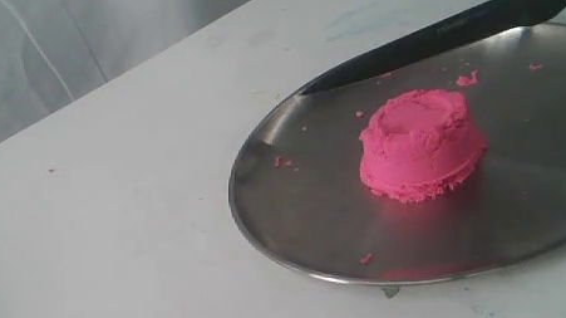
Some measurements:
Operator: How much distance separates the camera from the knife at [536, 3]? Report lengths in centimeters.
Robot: 42.6
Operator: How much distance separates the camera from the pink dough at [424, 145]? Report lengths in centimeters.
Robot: 35.4
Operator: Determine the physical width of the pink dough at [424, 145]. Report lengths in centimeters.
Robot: 7.0
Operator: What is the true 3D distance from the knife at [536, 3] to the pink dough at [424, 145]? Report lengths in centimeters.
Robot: 16.4
